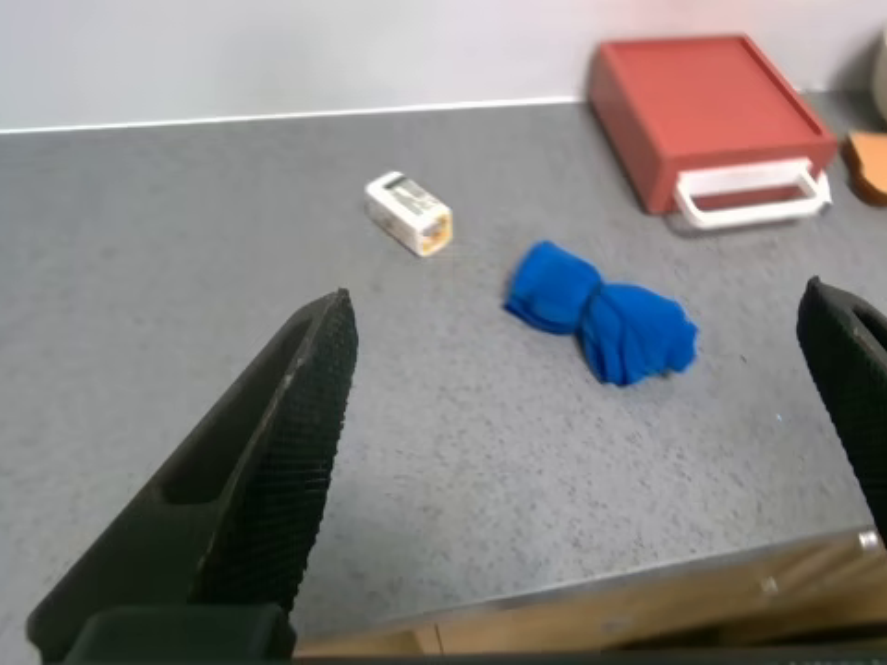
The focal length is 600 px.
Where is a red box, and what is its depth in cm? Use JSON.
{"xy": [699, 109], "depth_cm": 63.5}
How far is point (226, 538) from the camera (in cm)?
6.9
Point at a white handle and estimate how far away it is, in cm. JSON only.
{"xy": [769, 174], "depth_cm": 61.3}
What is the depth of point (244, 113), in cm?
67.9
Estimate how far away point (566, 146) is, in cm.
69.5
